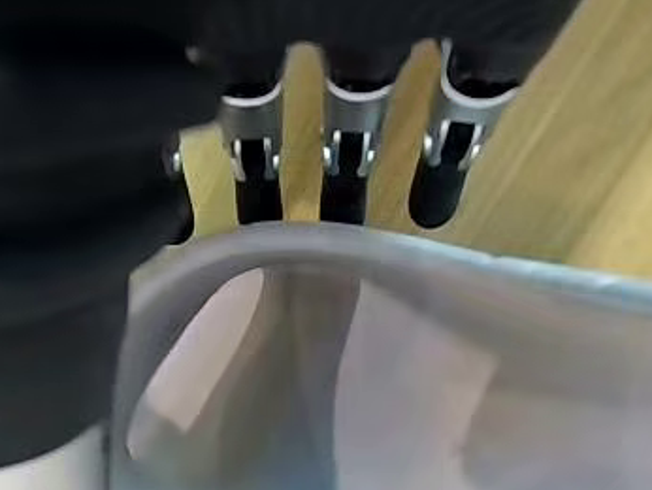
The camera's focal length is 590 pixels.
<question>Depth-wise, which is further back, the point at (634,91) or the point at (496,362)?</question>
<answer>The point at (634,91) sits farther back.</answer>
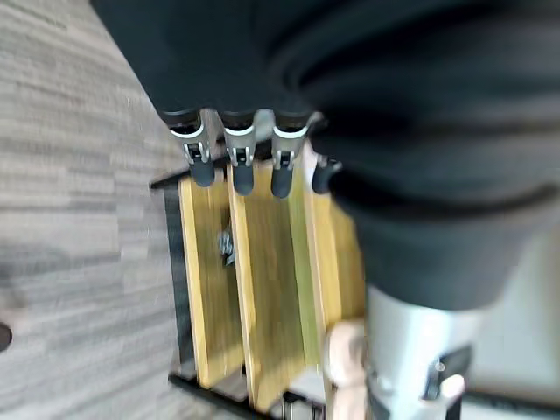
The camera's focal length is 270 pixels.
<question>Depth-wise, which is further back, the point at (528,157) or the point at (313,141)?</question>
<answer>The point at (313,141) sits farther back.</answer>
